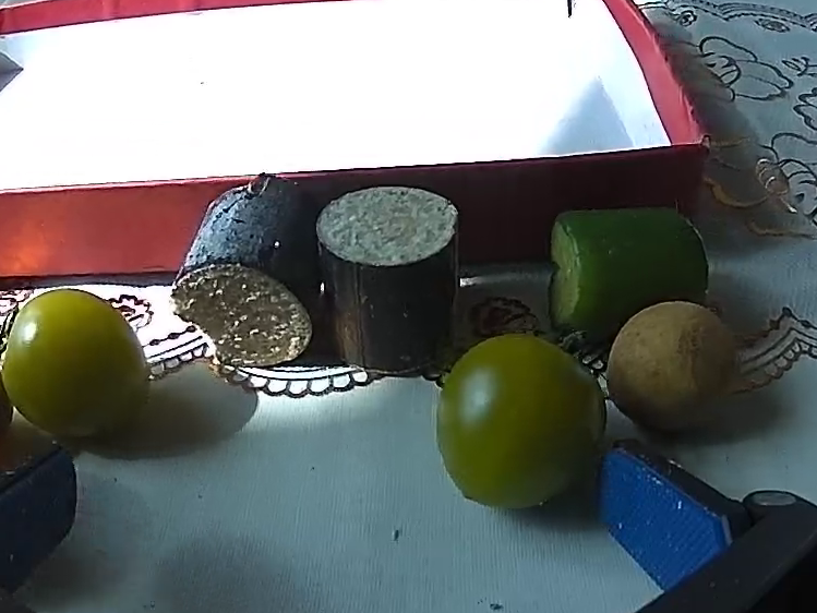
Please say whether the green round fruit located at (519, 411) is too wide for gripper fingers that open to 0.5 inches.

yes

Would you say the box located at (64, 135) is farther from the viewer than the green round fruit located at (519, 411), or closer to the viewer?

farther

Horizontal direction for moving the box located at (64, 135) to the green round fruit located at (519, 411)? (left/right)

right

